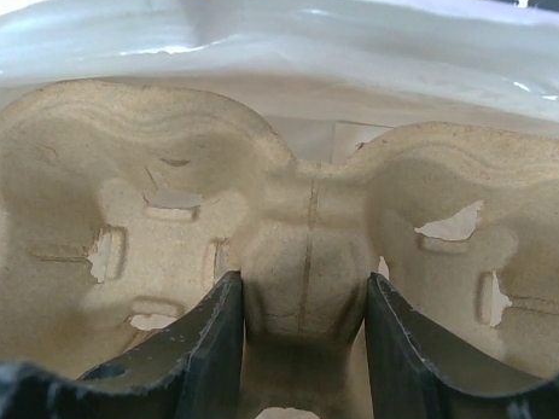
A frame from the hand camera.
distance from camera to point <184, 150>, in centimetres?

15

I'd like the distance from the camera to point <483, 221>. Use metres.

0.16

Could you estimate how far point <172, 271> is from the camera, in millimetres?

173

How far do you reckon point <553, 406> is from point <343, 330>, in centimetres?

10

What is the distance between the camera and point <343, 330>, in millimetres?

131

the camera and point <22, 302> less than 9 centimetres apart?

Nope.

